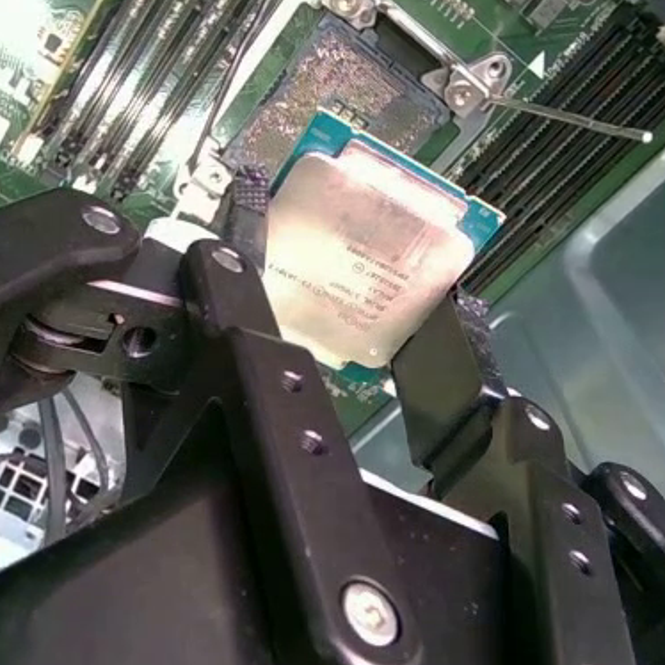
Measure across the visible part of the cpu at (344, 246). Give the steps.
Physical size ~ 4.2 cm
Endpoints: (268, 201), (436, 301)
Size in pixels = sqrt((436 - 268)**2 + (301 - 201)**2) = 196 px
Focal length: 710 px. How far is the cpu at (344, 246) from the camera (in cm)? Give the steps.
Depth = focal length * physical size / size in pixels = 710 * 4.2 / 196 = 15.2 cm
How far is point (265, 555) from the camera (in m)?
0.07
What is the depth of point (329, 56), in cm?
21.8
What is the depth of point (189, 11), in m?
0.21
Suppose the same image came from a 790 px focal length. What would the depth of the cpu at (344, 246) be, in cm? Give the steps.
Depth = focal length * physical size / size in pixels = 790 * 4.2 / 196 = 16.9 cm
